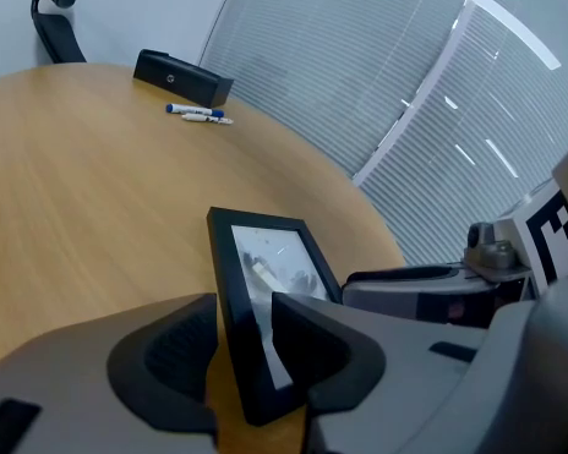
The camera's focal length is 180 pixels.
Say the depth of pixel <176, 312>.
Close to 7.0 cm.
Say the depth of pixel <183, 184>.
Close to 17.4 cm.
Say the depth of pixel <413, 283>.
Close to 11.9 cm.
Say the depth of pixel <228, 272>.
Close to 13.1 cm.
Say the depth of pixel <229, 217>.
Close to 16.0 cm.
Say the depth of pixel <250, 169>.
Close to 27.8 cm.
